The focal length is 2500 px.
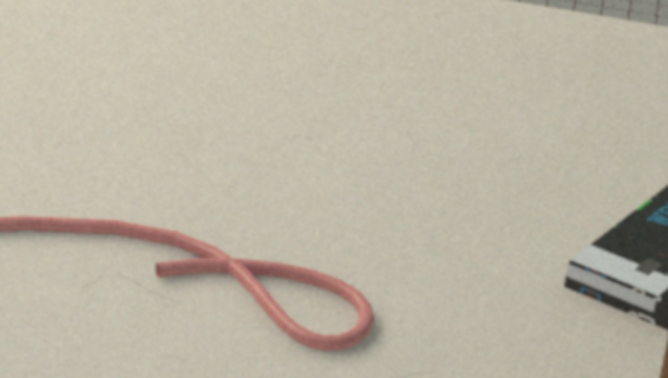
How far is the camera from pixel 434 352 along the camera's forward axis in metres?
0.751

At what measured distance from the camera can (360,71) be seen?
914 millimetres

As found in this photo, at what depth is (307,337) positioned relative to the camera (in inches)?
29.24

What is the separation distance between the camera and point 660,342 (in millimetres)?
772

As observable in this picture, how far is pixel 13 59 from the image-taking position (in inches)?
35.04
